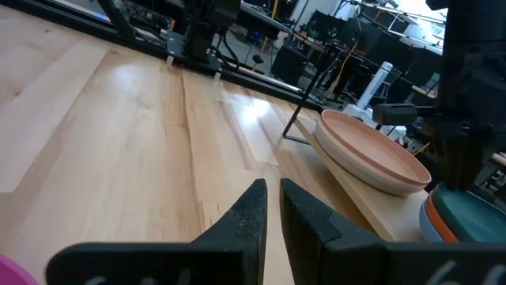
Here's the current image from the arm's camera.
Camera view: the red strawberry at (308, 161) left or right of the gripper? No red strawberry in view, so I can't say.
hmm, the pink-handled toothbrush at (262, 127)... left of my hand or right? I can't spot any pink-handled toothbrush.
